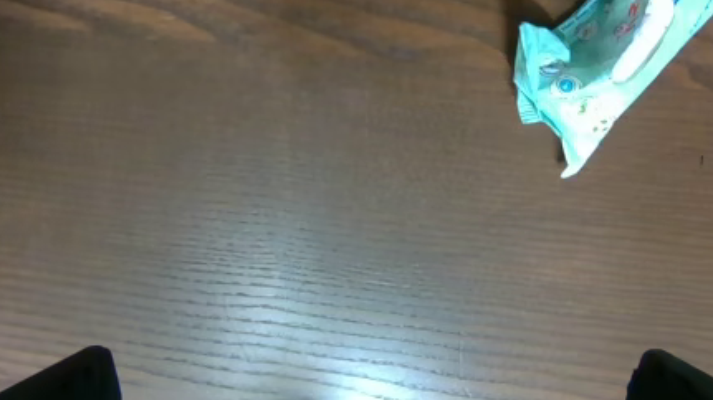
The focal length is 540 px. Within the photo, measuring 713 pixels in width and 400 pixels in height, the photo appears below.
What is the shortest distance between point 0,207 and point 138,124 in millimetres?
82

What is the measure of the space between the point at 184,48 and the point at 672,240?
0.898 feet

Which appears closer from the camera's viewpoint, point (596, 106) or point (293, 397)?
point (596, 106)

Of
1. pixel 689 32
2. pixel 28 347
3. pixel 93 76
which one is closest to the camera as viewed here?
pixel 689 32

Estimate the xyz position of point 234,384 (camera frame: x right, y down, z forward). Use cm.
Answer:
(-6.6, 9.9, 29.2)

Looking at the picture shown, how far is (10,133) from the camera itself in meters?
0.269

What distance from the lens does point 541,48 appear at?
23.7cm

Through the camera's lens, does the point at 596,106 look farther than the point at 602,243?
No

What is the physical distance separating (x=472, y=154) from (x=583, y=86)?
0.215 ft

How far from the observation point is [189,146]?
272mm

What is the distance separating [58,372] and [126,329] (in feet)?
0.719

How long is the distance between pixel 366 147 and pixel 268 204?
0.189 feet

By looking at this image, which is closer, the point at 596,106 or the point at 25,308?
the point at 596,106

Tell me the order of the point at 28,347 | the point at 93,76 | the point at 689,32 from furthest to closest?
the point at 28,347 → the point at 93,76 → the point at 689,32

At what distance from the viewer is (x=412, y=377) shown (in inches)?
11.57

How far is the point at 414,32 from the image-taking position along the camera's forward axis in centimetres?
26.5

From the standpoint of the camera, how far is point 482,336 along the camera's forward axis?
0.291 meters

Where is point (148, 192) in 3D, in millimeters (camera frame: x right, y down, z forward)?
(-106, -4, 275)

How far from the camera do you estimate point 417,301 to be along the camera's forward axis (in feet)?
0.942

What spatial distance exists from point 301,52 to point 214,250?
111 mm

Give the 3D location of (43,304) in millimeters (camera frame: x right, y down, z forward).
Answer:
(-162, 55, 283)

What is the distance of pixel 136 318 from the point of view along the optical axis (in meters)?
0.285

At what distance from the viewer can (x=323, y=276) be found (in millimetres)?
284
